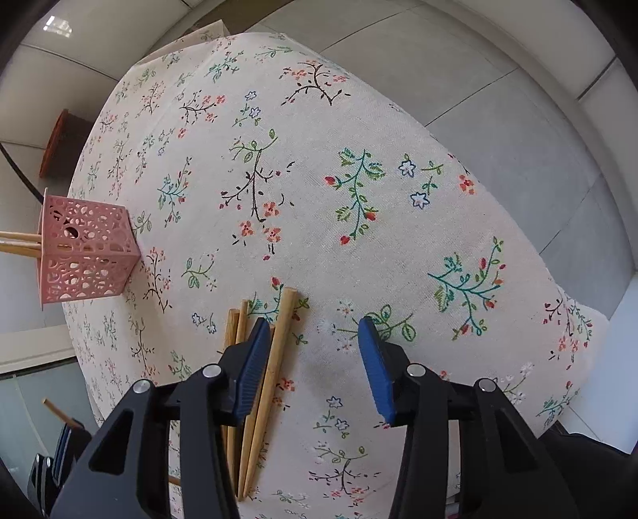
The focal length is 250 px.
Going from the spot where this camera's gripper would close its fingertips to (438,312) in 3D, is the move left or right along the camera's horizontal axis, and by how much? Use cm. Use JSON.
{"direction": "right", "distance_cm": 6.4}

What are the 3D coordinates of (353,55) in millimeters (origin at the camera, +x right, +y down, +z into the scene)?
(81, -438, 375)

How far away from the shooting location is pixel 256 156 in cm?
14.6

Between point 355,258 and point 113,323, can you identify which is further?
point 113,323

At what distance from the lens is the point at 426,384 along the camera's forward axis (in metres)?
0.07

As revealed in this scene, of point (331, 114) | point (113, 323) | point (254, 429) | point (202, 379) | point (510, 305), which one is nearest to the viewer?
point (202, 379)

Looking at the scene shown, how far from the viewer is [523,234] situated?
10.1 cm

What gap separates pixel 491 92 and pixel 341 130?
1.478 ft

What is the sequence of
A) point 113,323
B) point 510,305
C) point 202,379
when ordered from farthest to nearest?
point 113,323, point 510,305, point 202,379

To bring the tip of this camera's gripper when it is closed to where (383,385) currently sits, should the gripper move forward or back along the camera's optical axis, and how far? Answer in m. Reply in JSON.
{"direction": "back", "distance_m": 0.054}

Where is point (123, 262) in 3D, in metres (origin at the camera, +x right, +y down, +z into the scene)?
(-0.174, -0.002, 0.173)

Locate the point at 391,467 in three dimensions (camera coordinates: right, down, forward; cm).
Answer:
(5.5, 14.4, 12.3)

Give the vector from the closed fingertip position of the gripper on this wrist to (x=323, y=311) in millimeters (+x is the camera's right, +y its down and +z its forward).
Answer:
(4, -10, 7)

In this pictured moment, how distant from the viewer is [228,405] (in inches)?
2.63

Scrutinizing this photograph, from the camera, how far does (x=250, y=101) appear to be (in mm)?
148

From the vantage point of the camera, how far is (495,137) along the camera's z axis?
0.31 m

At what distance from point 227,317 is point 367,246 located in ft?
0.34

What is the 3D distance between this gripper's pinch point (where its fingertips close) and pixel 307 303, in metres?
0.02

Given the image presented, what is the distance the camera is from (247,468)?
15.8 centimetres

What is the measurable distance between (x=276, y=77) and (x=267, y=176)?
8.2 centimetres

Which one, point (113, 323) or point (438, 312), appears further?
point (113, 323)

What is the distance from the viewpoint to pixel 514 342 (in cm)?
10.1

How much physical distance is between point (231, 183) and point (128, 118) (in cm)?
22.6

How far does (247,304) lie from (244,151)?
0.10m

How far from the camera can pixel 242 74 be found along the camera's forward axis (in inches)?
5.95

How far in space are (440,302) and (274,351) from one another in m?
0.10

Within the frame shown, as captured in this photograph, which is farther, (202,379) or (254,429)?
(254,429)
